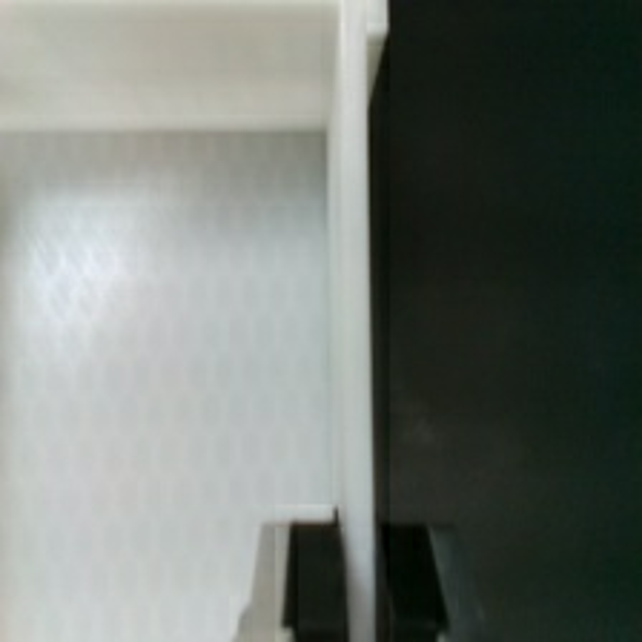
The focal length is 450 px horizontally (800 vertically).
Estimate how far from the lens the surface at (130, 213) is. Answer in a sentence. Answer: The scene depth at the surface at (130, 213) is 0.124 m.
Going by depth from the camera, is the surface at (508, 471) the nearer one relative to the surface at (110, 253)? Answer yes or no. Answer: no
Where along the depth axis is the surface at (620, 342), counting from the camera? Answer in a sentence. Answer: The surface at (620, 342) lies at roughly 0.142 m from the camera.
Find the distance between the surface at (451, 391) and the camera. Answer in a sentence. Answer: The distance between the lens and the surface at (451, 391) is 0.141 m.
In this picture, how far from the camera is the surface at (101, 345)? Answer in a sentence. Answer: The camera sees the surface at (101, 345) at a depth of 0.126 m.
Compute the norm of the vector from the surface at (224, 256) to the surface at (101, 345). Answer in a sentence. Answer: The distance separating the surface at (224, 256) and the surface at (101, 345) is roughly 0.037 m.
